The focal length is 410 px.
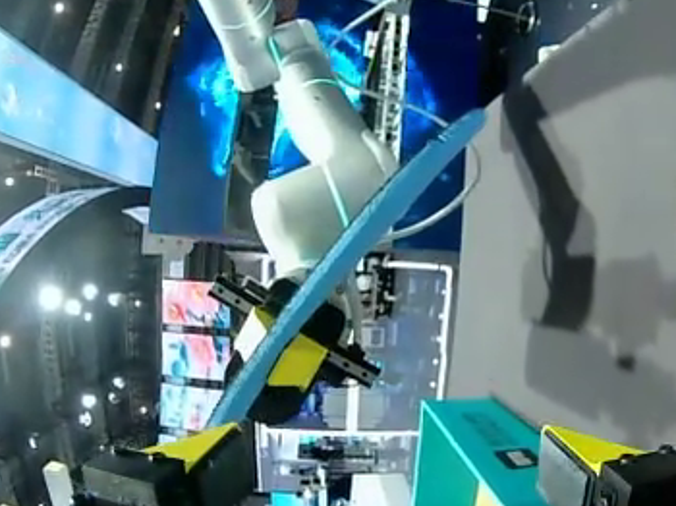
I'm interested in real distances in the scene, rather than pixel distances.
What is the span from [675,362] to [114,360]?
663.7cm

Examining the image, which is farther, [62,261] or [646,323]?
[62,261]

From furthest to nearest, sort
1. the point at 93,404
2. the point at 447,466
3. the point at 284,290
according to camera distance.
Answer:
the point at 93,404, the point at 447,466, the point at 284,290

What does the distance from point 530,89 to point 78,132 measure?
4901 mm

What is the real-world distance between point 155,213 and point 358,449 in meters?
4.806

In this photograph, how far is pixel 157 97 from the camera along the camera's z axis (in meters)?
5.393

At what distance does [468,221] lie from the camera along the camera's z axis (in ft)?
3.016

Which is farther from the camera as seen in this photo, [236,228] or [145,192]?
[145,192]

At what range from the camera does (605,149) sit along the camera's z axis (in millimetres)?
416

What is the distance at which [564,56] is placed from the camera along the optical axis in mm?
506

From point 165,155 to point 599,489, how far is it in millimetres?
2717

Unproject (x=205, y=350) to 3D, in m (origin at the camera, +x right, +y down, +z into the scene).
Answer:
(-2.121, 1.474, 6.089)

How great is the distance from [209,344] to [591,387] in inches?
247.11

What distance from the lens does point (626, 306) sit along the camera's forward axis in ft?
1.184

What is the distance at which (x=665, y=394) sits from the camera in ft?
0.922

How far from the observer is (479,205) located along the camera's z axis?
2.795 feet

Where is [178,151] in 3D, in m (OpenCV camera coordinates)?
(-1.028, -0.647, 2.418)

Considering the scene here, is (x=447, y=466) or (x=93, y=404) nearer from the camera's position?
(x=447, y=466)

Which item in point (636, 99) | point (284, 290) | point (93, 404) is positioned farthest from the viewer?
point (93, 404)

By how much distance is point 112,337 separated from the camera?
550.1 cm

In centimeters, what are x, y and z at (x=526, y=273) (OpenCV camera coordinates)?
(30.4, 3.0, 61.4)

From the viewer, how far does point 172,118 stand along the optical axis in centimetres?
242.1

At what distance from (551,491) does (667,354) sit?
0.339 metres
